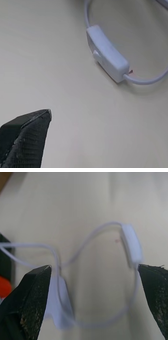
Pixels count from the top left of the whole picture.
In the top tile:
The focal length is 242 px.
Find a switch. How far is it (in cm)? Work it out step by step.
Location: (107, 55)
Edge pixels: (86, 30), (123, 75)
Apparent size = sqrt((123 - 86)**2 + (75 - 30)**2) = 58 px
Physical size ~ 5.6 cm
Depth = focal length * physical size / apparent size = 242 * 5.6 / 58 = 23.4 cm
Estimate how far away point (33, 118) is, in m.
0.086
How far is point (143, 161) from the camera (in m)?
0.208
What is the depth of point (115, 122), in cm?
22.0
